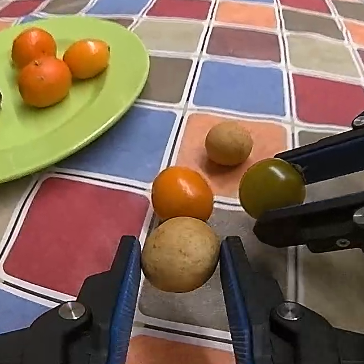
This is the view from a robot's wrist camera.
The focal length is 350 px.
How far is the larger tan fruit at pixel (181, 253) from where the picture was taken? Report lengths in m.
0.116m
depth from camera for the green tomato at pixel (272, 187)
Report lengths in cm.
14.1cm
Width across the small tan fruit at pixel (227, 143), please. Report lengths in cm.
2.8cm
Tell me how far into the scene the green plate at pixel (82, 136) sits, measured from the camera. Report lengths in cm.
20.1cm
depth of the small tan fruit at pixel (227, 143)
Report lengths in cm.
19.6cm
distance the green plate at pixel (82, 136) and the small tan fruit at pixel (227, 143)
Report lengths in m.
0.085m
